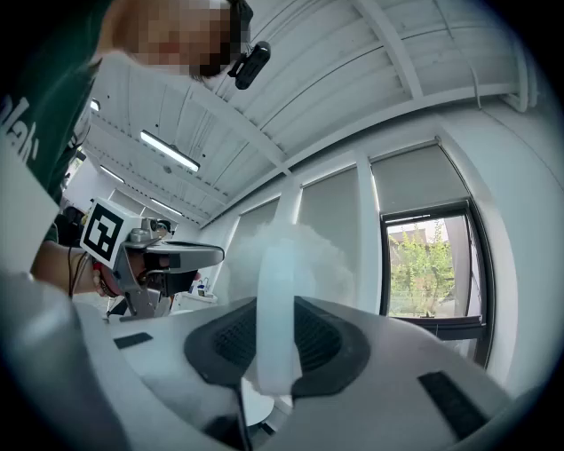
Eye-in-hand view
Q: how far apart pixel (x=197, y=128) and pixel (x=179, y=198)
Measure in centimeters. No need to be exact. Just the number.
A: 268
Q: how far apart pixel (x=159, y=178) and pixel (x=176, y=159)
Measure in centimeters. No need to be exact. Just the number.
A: 179
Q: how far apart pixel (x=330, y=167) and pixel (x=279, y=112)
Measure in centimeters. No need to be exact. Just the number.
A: 84
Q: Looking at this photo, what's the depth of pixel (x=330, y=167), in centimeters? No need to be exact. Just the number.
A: 140
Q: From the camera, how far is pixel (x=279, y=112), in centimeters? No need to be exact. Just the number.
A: 123
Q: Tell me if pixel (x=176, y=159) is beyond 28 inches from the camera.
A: Yes.
